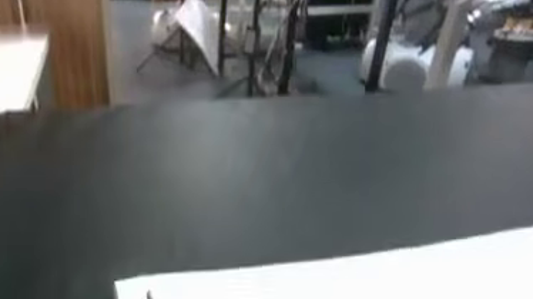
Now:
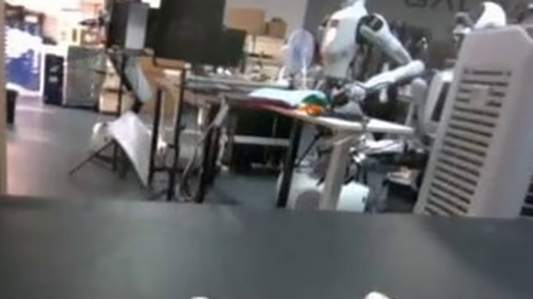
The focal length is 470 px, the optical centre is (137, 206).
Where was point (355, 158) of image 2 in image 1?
[469, 17]
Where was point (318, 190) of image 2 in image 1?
[420, 60]
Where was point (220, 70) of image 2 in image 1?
out of view
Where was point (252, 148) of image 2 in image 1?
[329, 20]
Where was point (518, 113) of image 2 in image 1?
out of view
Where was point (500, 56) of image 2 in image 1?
out of view
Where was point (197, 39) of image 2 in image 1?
out of view
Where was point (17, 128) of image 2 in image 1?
hidden
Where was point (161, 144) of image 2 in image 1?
[230, 27]
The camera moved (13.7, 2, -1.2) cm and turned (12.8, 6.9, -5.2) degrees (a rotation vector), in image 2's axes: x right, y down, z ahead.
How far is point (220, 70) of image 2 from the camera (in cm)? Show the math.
In image 1: out of view, so can't triangulate
Estimated depth ≈ 412.5 cm
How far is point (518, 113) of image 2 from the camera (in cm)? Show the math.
In image 1: out of view, so can't triangulate
Estimated depth ≈ 120.5 cm
